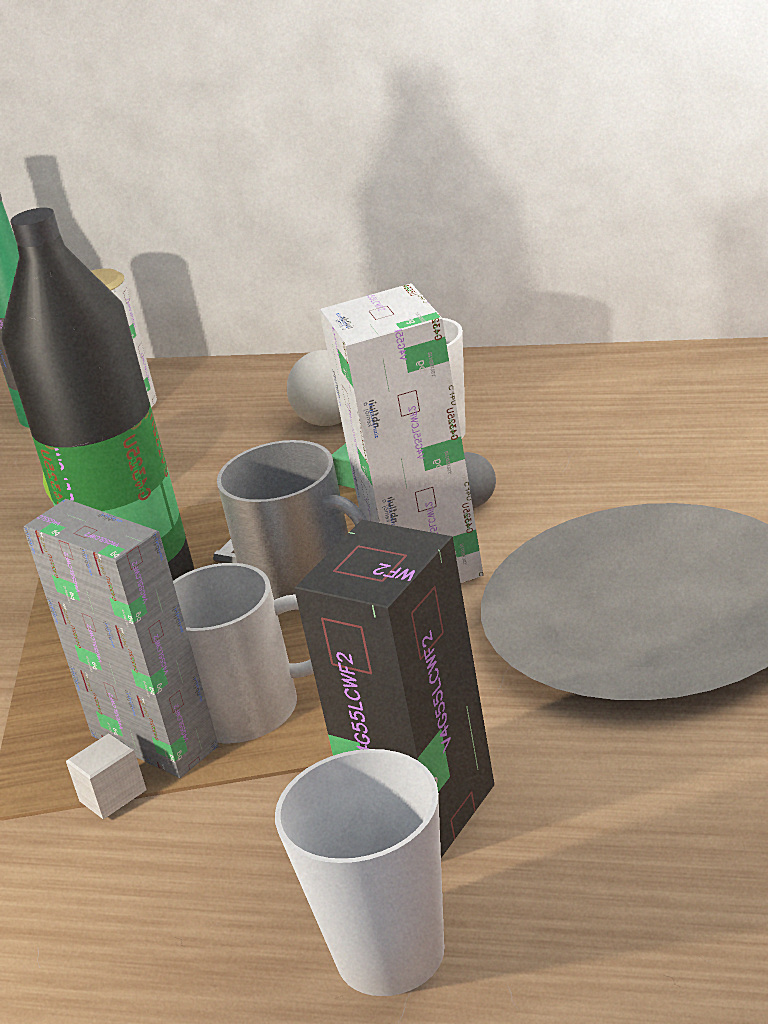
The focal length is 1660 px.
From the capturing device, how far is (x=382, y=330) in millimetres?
1116

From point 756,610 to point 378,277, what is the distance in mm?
562

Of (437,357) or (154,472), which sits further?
(154,472)

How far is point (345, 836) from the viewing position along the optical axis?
0.927 meters

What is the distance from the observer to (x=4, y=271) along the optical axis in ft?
4.879

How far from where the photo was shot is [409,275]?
153.4cm

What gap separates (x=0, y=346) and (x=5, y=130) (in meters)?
0.207

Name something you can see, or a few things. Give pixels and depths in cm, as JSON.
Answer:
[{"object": "bottle", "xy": [86, 388], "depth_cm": 115.0}, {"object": "plate", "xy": [635, 602], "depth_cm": 116.8}]

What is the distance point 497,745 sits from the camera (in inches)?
42.04

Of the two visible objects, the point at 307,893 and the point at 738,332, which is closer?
the point at 307,893

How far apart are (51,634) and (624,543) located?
435 mm

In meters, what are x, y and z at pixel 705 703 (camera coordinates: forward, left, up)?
(1.069, -0.207, -0.123)

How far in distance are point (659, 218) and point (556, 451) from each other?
0.238 metres

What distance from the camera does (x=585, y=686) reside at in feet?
3.546

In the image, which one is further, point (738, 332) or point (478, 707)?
point (738, 332)

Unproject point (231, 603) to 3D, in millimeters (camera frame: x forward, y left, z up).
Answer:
(1139, 104, -63)

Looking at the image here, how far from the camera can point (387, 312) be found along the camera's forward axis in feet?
3.736

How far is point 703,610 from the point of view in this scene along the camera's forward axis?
1147mm
